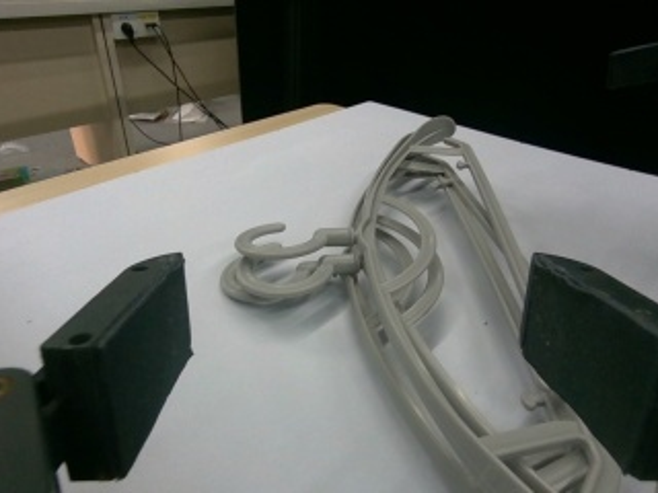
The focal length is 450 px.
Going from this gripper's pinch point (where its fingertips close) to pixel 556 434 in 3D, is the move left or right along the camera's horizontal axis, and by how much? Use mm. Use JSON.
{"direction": "right", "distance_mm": 92}

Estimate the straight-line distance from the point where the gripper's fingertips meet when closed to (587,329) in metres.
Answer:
0.051

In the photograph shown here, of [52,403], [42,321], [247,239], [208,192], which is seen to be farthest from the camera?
[208,192]

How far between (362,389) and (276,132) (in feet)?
1.444

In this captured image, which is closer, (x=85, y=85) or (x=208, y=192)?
(x=208, y=192)

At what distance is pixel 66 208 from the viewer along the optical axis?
400 mm

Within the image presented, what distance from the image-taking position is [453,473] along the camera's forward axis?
20.8 cm

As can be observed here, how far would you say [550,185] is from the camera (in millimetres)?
476

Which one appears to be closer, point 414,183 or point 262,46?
point 414,183

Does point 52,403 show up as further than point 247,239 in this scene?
No

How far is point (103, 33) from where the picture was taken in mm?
1445

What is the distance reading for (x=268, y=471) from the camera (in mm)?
207

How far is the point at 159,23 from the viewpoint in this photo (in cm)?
153.0

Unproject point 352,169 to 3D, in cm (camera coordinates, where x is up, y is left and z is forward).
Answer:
(8.9, -2.7, 51.6)

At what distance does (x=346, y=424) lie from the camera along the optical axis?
0.232 m

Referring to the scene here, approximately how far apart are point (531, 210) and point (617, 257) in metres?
0.088

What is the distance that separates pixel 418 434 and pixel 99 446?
0.193 m

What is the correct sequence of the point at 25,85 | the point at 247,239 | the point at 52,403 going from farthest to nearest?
the point at 25,85 → the point at 247,239 → the point at 52,403

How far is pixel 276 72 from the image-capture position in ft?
4.816

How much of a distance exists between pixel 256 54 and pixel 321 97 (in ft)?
0.832

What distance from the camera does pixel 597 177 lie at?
0.491 meters

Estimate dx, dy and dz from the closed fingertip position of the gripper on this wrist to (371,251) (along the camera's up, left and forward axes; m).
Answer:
(0.004, -0.022, 0.200)

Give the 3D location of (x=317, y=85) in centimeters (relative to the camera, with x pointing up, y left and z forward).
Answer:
(53.4, 3.8, 147.6)

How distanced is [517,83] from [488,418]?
0.936m

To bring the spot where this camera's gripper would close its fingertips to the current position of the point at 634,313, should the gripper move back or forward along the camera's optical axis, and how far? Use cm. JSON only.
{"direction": "back", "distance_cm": 4.0}

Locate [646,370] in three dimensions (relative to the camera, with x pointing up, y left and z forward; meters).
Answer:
(-0.019, -0.049, 0.070)

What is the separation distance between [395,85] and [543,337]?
4.122 ft
